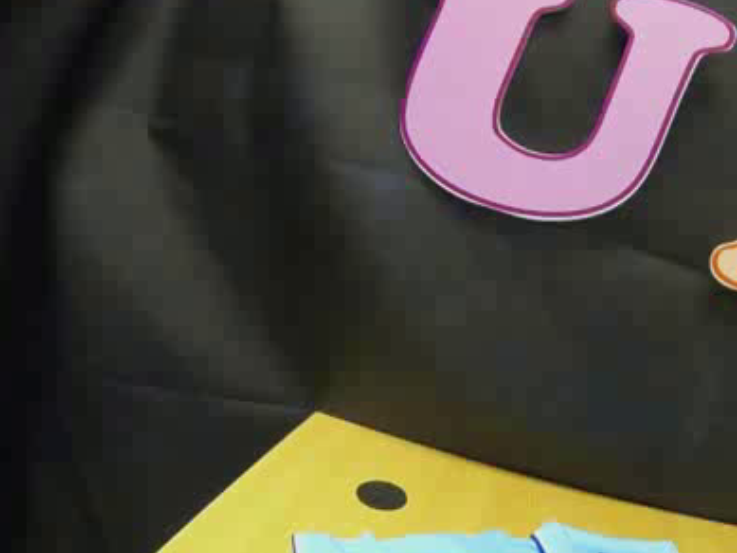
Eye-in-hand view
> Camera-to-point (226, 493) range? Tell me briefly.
Depth: 530 mm.
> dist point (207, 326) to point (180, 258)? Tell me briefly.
96 mm or so.
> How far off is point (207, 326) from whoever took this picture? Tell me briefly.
I'd estimate 715 mm.
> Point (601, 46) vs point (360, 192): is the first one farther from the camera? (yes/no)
no
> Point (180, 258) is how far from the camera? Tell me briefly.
Somewhere near 710 mm.
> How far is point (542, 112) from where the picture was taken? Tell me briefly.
Maybe 573 mm.
